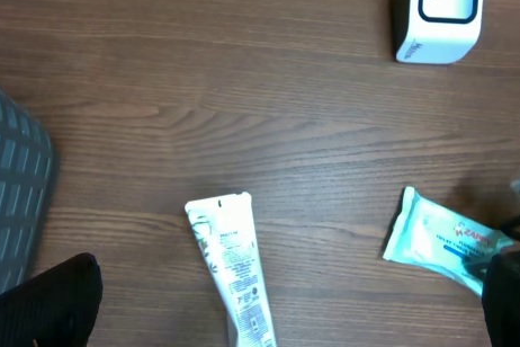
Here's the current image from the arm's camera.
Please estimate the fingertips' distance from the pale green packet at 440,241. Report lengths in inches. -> 14.7 inches
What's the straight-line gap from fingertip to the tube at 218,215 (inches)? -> 11.8 inches
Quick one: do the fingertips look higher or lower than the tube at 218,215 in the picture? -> lower
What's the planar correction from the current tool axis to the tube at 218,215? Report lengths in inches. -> left: 2.8 inches, then down: 6.4 inches
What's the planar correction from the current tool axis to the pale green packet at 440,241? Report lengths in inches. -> right: 6.9 inches, then down: 8.3 inches
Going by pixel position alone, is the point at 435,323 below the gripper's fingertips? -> yes
